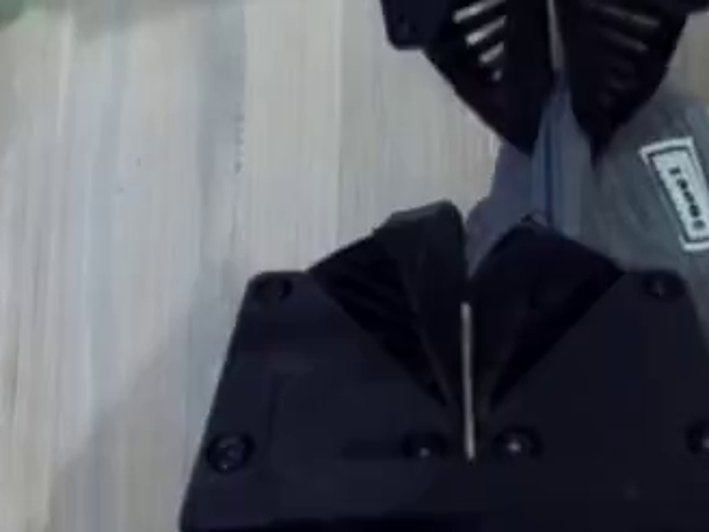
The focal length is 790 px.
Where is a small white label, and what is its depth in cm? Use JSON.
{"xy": [671, 156], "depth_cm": 24.9}
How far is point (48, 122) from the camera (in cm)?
36.9
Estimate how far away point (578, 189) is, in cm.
22.5
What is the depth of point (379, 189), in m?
0.325
